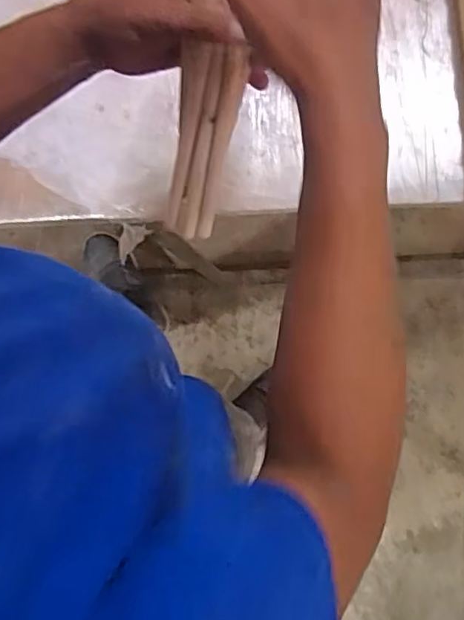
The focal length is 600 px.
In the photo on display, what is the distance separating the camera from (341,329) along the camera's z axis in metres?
0.335

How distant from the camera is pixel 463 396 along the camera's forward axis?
1.347m

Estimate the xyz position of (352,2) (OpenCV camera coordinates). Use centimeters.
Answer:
(6.6, -16.9, 30.1)

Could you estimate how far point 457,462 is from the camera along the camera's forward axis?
1.343m

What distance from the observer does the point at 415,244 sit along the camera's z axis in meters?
1.364

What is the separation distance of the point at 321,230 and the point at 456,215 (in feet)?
3.533

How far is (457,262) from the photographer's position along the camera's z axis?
134.7 cm

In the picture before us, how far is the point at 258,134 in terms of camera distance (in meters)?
0.701

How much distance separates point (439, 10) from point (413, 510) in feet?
3.478

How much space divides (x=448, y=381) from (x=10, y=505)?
50.05 inches

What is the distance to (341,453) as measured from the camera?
321mm

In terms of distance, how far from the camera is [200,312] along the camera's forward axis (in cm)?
145.8

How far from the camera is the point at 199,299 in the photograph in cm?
145.3

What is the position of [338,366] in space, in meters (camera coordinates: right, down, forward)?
(0.061, 0.029, 0.334)

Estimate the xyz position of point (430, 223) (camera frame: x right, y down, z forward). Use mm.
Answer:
(466, -203, 1325)
